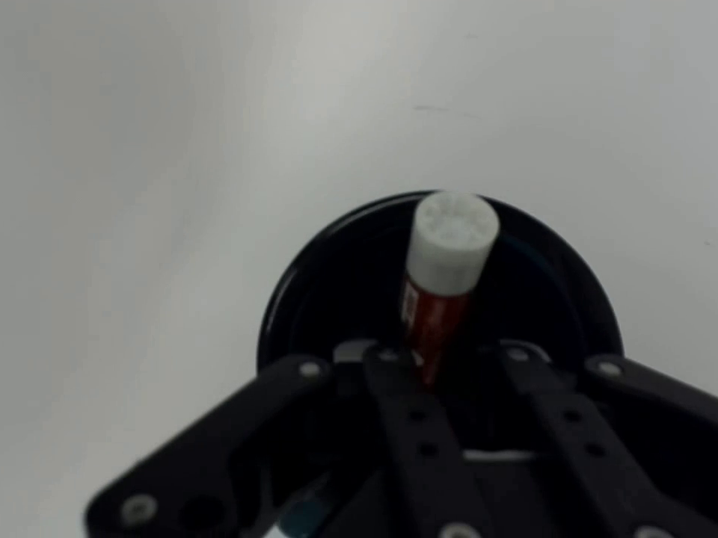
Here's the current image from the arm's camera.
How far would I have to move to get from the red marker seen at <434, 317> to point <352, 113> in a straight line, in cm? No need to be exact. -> They're about 14 cm apart.
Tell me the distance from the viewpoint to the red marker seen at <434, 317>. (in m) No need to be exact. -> Close to 0.14 m.
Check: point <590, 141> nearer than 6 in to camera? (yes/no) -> No
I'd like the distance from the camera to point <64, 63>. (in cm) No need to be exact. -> 24 cm or so.
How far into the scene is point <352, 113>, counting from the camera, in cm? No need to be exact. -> I'd say 24 cm.
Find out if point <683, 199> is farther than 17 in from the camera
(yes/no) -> No
